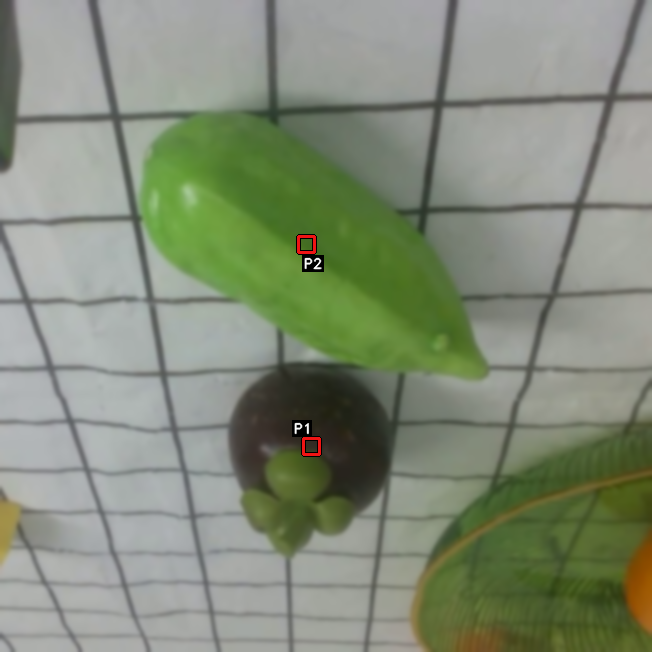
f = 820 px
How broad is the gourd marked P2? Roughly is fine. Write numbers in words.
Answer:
five centimetres
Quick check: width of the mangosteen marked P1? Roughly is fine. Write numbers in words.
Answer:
six centimetres
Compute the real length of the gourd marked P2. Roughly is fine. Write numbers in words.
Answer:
thirteen centimetres
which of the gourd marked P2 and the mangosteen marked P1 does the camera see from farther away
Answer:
the mangosteen
